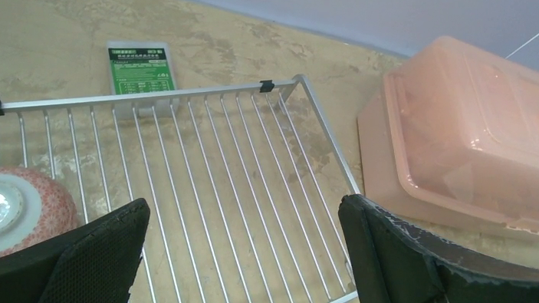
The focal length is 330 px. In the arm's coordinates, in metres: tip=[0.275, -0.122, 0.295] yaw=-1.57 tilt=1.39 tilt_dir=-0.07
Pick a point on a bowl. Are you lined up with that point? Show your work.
Bowl: at (5, 208)
Where the gripper would land if lowered straight down: (172, 290)
Gap right in the picture ≈ -0.153 m
Gap up in the picture ≈ 0.041 m
Picture right, in the arm's axes = (cos(yaw), sin(yaw)) = (cos(-1.57), sin(-1.57)) = (0.001, -1.000)
Picture up, in the arm's axes = (-sin(yaw), cos(yaw)) = (1.000, 0.001)
Move = gap right × picture right + gap up × picture up = -0.153 × (0.001, -1.000) + 0.041 × (1.000, 0.001) = (0.041, 0.153) m
New position = tip + move = (0.275, -0.122) + (0.041, 0.153) = (0.316, 0.031) m
Length of the move = √(0.041² + 0.153²) = 0.158 m
Lined up (within 0.02 m)? 0.158 ≥ 0.02, so no
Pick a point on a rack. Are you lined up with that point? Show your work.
Rack: at (231, 162)
Where the gripper would land if lowered straight down: (172, 290)
Gap right in the picture ≈ 0.059 m
Gap up in the picture ≈ 0.174 m
Picture right, in the arm's axes = (cos(yaw), sin(yaw)) = (cos(-1.57), sin(-1.57)) = (0.001, -1.000)
Picture up, in the arm's axes = (-sin(yaw), cos(yaw)) = (1.000, 0.001)
Move = gap right × picture right + gap up × picture up = 0.059 × (0.001, -1.000) + 0.174 × (1.000, 0.001) = (0.174, -0.059) m
New position = tip + move = (0.275, -0.122) + (0.174, -0.059) = (0.449, -0.181) m
Length of the move = √(0.174² + (-0.059)²) = 0.184 m
Lined up (within 0.02 m)? 0.184 ≥ 0.02, so no
